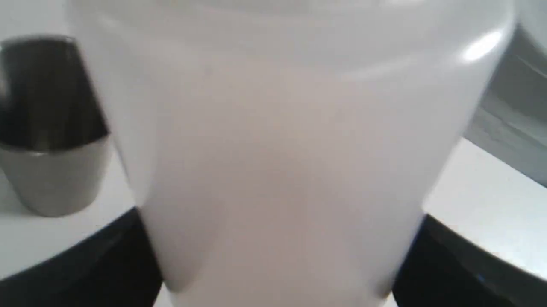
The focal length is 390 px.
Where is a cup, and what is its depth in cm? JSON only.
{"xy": [51, 127], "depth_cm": 29.3}
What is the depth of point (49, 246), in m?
0.298
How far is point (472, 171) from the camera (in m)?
0.552
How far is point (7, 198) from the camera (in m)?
0.305
